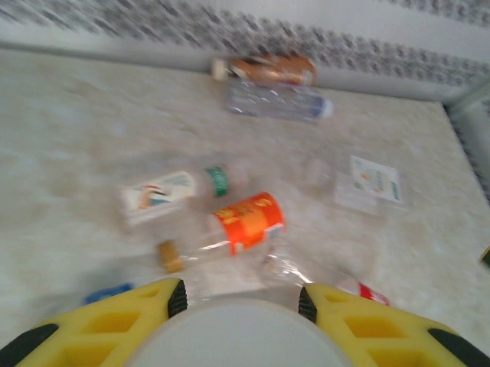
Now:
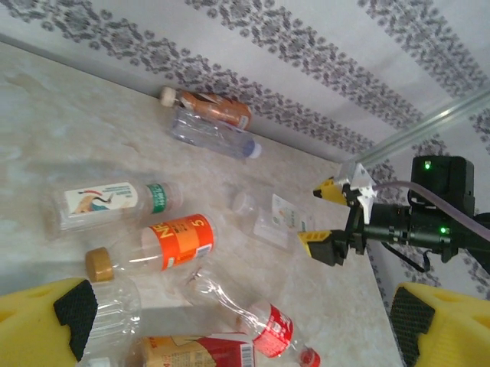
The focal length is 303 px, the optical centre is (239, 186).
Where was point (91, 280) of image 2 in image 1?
[164, 271]
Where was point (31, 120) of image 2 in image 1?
[92, 124]
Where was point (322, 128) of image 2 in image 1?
[410, 63]
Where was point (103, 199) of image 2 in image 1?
[162, 192]
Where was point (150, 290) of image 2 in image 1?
[225, 276]
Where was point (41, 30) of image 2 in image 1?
[86, 33]
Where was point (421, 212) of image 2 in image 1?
moved
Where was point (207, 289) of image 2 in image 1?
[284, 271]
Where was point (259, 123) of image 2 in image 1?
[326, 75]
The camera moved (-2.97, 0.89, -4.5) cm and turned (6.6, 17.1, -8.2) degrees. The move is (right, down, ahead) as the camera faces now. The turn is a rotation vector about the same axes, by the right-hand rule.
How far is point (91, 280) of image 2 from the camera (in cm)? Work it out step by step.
In image 1: (164, 271)
Lens distortion: small
Without the rotation = (164, 271) rotated by (-6.6, -17.1, 8.2) degrees = (34, 304)
Disparity in x = 34 - 91 = -57 px
Pixels from centre = 34 - 239 = -205 px
Depth = (focal length * move right - pixels from centre * move ahead) / disparity = (303 * (-2.97) - (-205) * (-4.5)) / (-57) = (-899.91 - 922.5) / (-57) = -1822.41 / (-57) = 32.0 cm
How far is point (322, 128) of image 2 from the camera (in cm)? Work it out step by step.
In image 1: (410, 63)
Lens distortion: small
Without the rotation = (410, 63) rotated by (-6.6, -17.1, 8.2) degrees = (313, 129)
Disparity in x = 313 - 322 = -9 px, too small to triangulate
Estimated depth ≈ 72.3 cm
